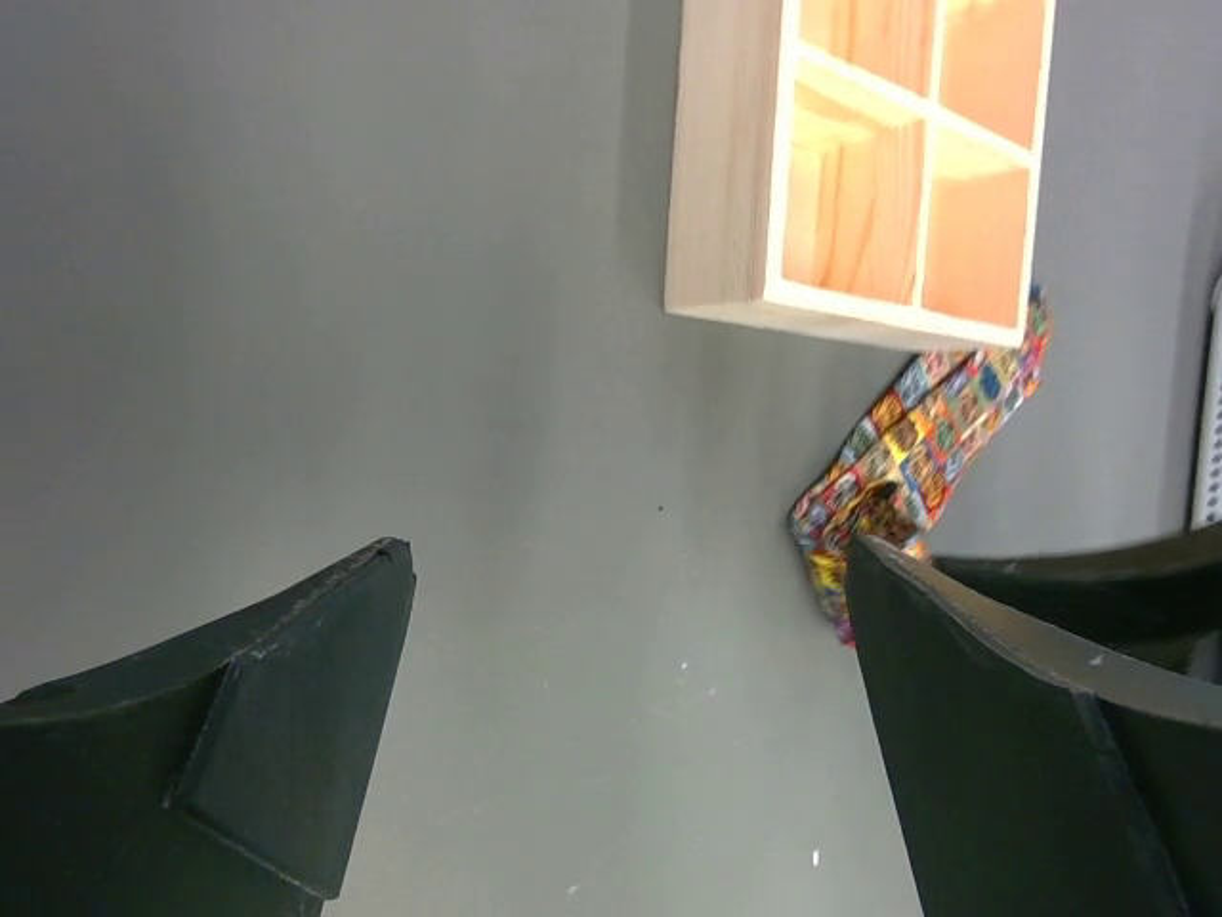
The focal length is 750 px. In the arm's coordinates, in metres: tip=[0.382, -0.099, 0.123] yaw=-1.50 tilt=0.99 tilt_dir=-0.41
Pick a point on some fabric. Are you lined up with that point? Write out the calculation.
Fabric: pixel (888, 486)
Spot straight below the gripper: (435, 509)
Error right in the image ≈ 0.211 m
Error up in the image ≈ -0.001 m
Image right, in the arm's axes = (cos(yaw), sin(yaw)) = (cos(-1.50), sin(-1.50)) = (0.071, -0.997)
Image up, in the arm's axes = (-sin(yaw), cos(yaw)) = (0.997, 0.071)
Move = error right * image right + error up * image up = 0.211 * (0.071, -0.997) + (-0.001) * (0.997, 0.071) = (0.014, -0.210) m
Goal = tip + move = (0.382, -0.099) + (0.014, -0.210) = (0.396, -0.309) m
Distance to move = sqrt(0.014^2 + (-0.210)^2) = 0.210 m
Lined up (within 0.02 m)? 0.210 >= 0.02, so no
